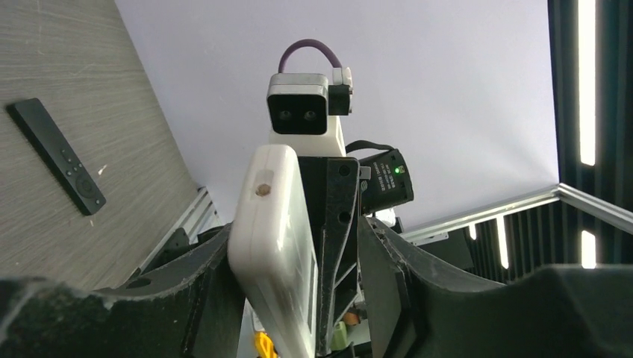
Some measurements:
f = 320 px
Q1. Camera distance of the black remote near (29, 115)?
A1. 364mm

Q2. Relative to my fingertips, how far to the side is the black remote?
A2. 323mm left

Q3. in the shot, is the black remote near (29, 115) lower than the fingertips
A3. no

